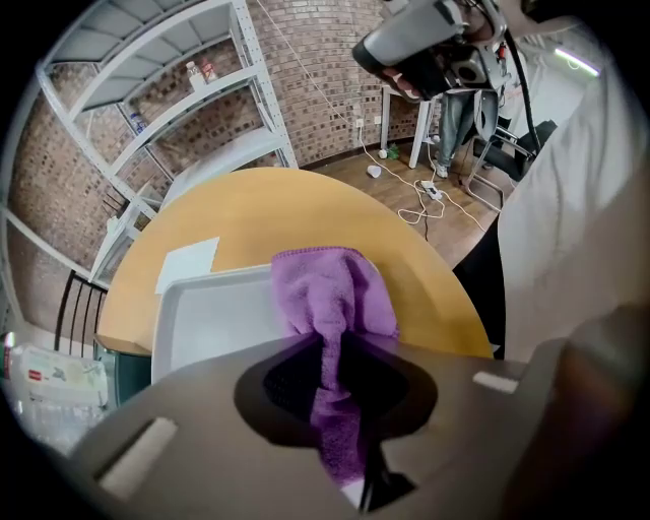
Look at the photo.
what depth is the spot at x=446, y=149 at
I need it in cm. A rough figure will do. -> 102 centimeters
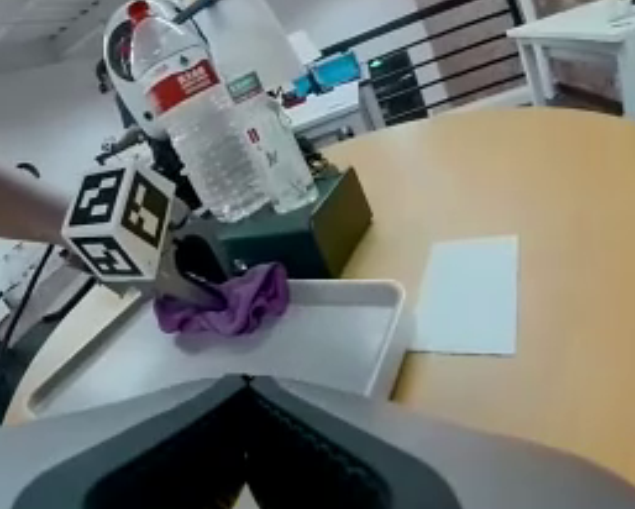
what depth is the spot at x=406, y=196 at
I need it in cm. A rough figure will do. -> 54 centimeters
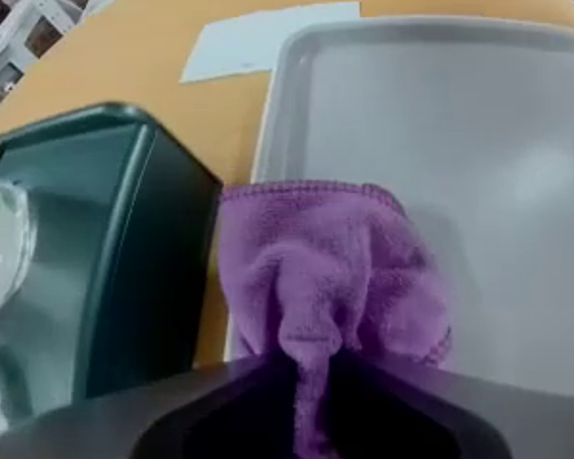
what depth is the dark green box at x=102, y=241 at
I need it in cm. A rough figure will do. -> 10 centimeters
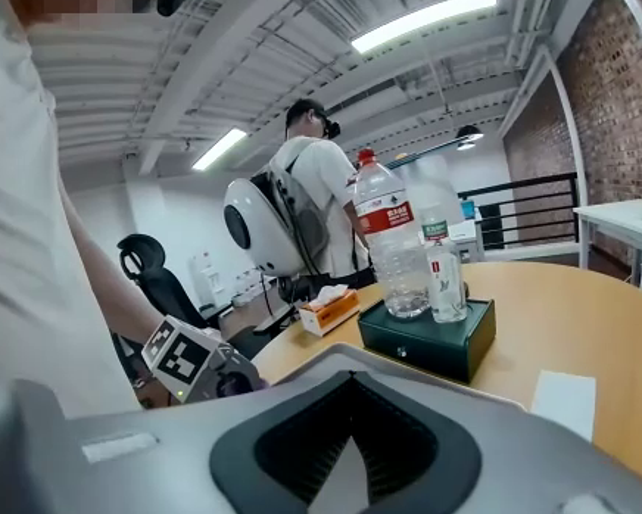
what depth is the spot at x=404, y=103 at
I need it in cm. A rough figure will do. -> 323 centimeters
